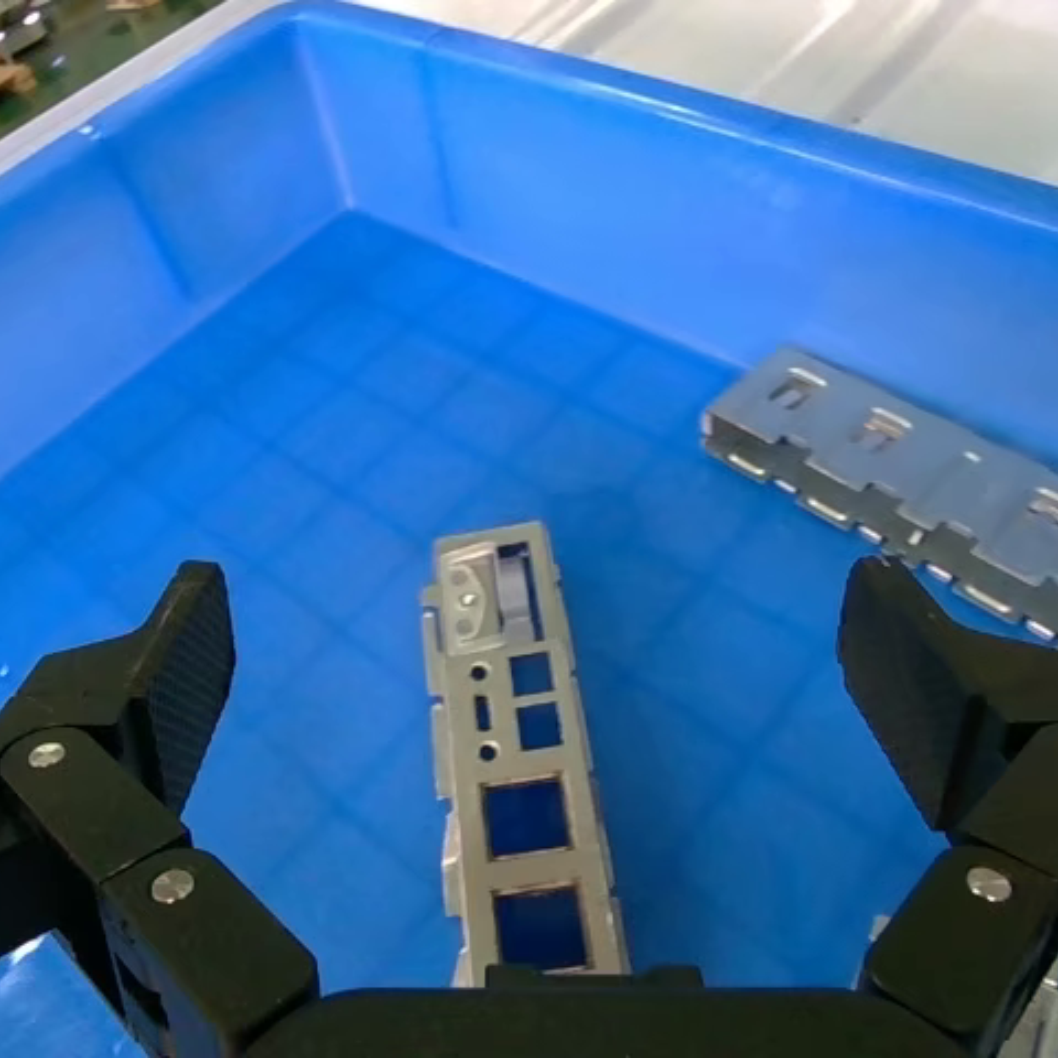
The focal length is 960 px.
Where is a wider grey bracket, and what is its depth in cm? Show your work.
Location: (975, 503)
Endpoints: (951, 585), (1015, 450)
Size in pixels = sqrt((1015 - 951)^2 + (585 - 450)^2) = 149 px
Real size ≈ 3.5 cm
Depth = focal length * real size / size in pixels = 960 * 3.5 / 149 = 22.6 cm
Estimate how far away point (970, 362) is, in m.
0.22
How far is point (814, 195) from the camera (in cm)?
21.4
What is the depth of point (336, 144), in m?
0.32
